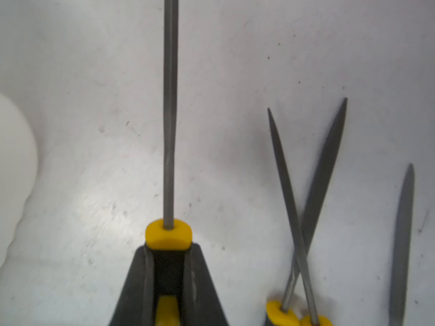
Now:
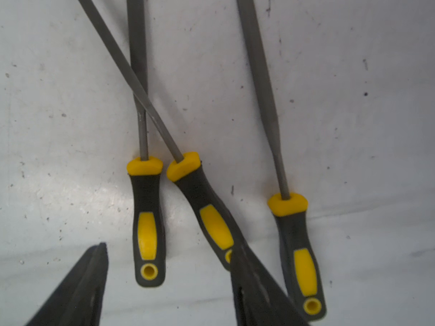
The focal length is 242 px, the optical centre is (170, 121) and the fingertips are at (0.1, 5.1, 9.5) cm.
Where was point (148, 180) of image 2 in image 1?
out of view
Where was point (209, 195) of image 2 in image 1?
out of view
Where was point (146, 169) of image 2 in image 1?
[285, 322]
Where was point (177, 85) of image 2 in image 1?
[325, 258]
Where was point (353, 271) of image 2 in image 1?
out of view
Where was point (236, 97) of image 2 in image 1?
[371, 284]
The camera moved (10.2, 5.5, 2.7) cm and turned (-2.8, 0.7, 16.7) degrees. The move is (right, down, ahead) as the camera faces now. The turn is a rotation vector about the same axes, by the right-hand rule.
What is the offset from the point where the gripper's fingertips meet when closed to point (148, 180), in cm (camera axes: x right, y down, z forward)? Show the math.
Same point in image 1: out of view, so can't triangulate
Depth: about 11.5 cm
Right of the camera: about -1.0 cm
Down from the camera: about 2.6 cm
From the fingertips = (right, down, depth) - fingertips = (-1.0, 2.6, 11.5) - (0.1, 5.1, 9.5) = (-1.1, -2.5, 2.0) cm
Between the fingers? no
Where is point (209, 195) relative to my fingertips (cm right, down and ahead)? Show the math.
Same point in image 1: out of view, so can't triangulate
Depth: about 11.4 cm
Right of the camera: about 1.9 cm
Down from the camera: about 3.2 cm
From the fingertips = (right, down, depth) - fingertips = (1.9, 3.2, 11.4) - (0.1, 5.1, 9.5) = (1.8, -1.9, 1.9) cm
Between the fingers? no
